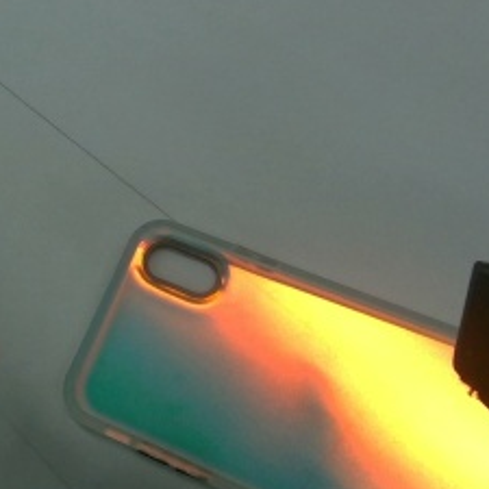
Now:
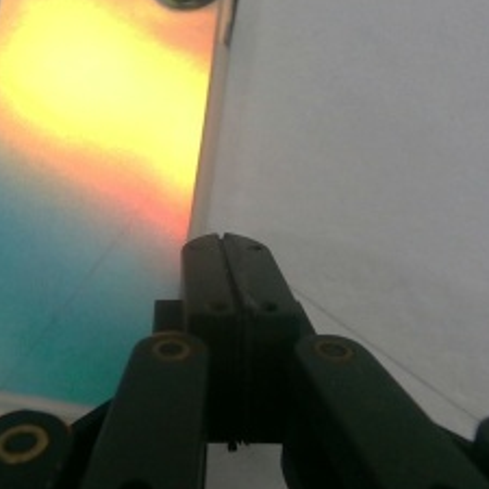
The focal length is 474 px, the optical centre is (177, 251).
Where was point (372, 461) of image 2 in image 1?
on the gripper
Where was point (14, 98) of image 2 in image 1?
[263, 298]
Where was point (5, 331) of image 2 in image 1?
out of view
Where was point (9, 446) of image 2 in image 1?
on the gripper
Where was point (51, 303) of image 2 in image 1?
[299, 473]
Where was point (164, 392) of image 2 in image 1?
on the gripper
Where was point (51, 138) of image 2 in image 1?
[294, 333]
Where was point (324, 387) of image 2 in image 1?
on the gripper
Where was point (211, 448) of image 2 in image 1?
out of view
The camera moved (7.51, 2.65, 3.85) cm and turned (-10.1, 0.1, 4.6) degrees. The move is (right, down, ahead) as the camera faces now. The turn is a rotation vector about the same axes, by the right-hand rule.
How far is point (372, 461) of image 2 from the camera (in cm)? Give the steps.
Same point in image 1: it moves with the camera, so can't triangulate
Depth by eye ~ 5.0 cm
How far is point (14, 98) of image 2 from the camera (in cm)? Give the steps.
Same point in image 1: (263, 298)
Lens distortion: small
With the camera's turn undone = (263, 298) rotated by (10.1, -0.1, -4.6) degrees = (262, 207)
Disparity in x = 262 - 14 = 248 px
Pixels from centre = 262 - 177 = 85 px
Depth = (focal length * move right - pixels from centre * move ahead) / disparity = (474 * 7.51 - 85 * 3.85) / 248 = (3559.74 - 327.25) / 248 = 3232.49 / 248 = 13.0 cm
